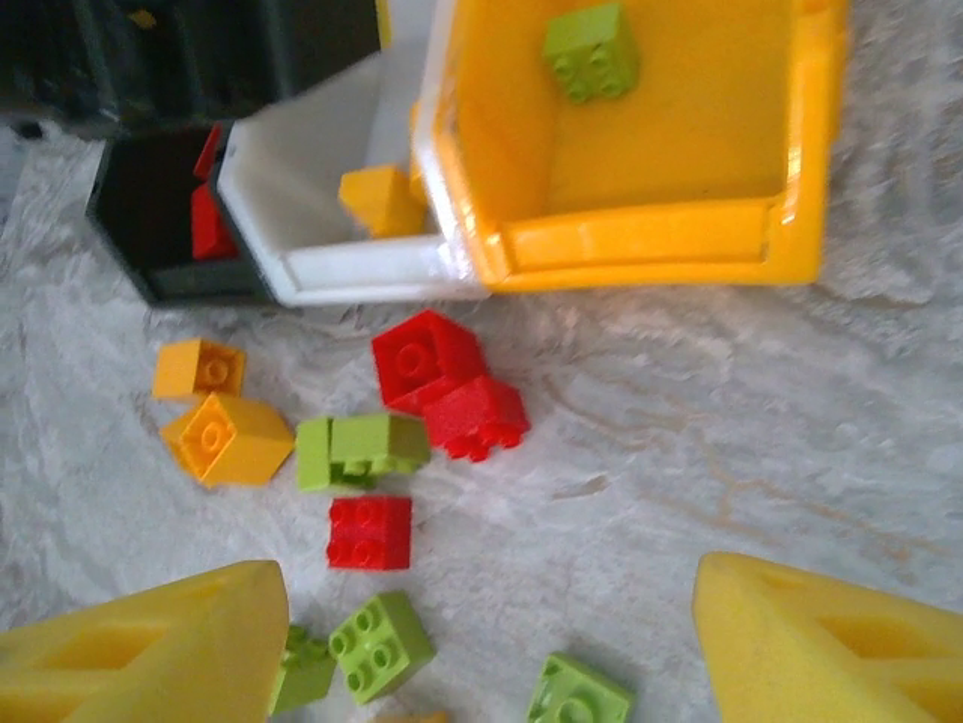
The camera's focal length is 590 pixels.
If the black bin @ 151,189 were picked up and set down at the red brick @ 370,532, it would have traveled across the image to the right.
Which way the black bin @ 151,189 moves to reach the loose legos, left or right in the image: right.
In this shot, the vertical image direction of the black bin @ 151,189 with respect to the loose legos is up.
